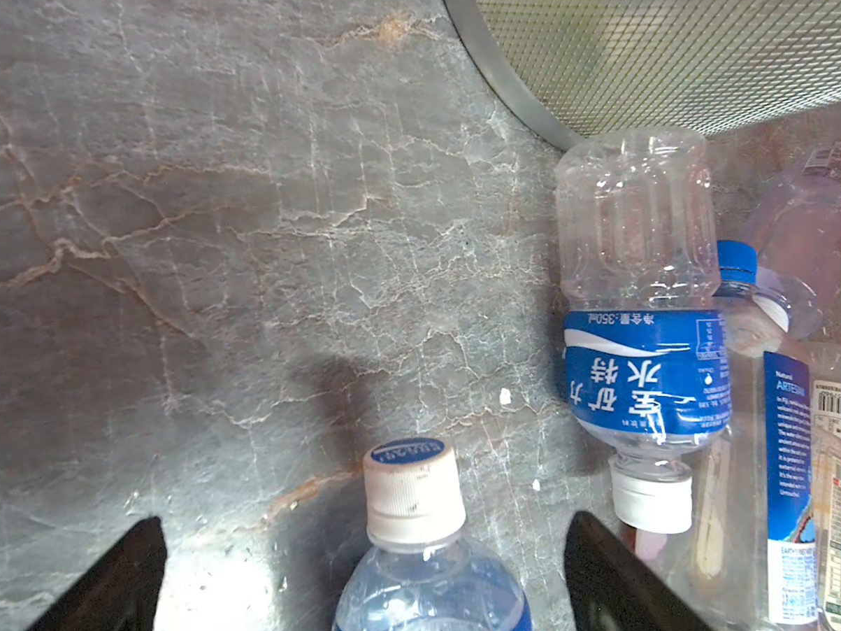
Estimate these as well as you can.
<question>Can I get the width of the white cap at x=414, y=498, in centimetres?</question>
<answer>~2.8 cm</answer>
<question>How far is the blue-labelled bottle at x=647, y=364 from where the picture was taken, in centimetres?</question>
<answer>~19.0 cm</answer>
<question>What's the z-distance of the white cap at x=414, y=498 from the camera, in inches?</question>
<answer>~5.5 in</answer>
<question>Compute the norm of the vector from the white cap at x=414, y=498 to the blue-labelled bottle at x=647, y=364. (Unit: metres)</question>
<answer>~0.114 m</answer>
